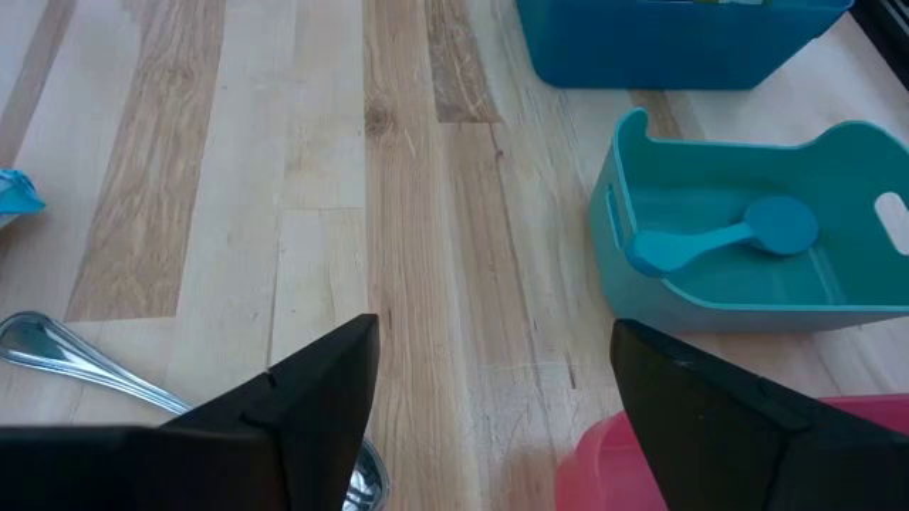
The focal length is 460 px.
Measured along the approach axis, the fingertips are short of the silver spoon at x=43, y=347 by 7 cm.
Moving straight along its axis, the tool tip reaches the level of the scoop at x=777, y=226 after 15 cm.
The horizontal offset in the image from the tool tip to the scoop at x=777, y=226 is 17 cm right.
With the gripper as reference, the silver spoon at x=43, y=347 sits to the left.
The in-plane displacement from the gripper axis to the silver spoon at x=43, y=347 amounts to 19 cm left and 5 cm down.
